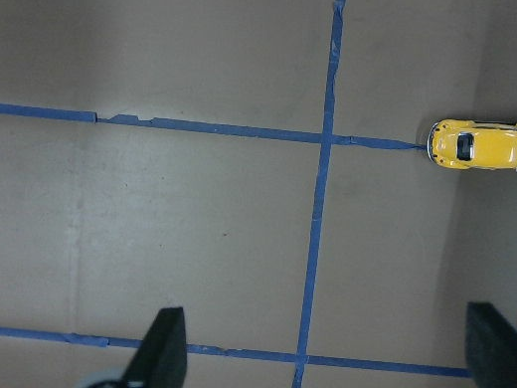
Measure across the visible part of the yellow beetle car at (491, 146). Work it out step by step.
Real span ~ 4.4 cm
Endpoints: (491, 168), (493, 122)
Span in the image = sqrt((493 - 491)**2 + (168 - 122)**2) = 46 px
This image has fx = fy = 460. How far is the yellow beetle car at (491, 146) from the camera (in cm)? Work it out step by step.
Distance from the camera = focal length * real span / span in the image = 460 * 4.4 / 46 = 44.0 cm
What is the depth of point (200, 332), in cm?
49.5
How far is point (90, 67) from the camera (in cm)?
45.7
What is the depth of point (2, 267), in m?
0.48
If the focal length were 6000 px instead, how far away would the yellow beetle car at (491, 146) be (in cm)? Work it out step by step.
Distance from the camera = focal length * real span / span in the image = 6000 * 4.4 / 46 = 573.9 cm
